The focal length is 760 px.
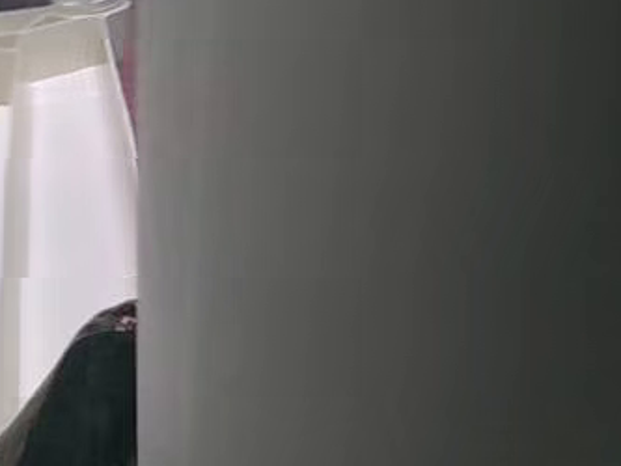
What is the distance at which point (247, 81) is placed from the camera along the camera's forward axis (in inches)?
2.02

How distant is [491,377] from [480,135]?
1.8 centimetres

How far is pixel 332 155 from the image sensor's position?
5.1 centimetres

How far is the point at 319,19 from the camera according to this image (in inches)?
1.89

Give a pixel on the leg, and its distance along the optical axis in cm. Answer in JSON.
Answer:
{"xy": [429, 267], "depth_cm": 5.2}

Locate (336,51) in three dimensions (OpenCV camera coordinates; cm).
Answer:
(0.2, -1.2, 4.8)

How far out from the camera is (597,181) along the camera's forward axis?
0.158 ft

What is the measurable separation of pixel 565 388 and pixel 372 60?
0.027 metres

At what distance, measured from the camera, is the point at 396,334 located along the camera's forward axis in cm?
5.5

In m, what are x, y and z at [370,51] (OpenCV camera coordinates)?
(0.004, -0.011, 0.048)

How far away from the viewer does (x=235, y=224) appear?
0.056 metres

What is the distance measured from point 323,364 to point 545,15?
0.094ft

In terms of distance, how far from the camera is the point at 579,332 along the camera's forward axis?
5.2 cm

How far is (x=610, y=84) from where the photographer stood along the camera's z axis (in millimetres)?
46
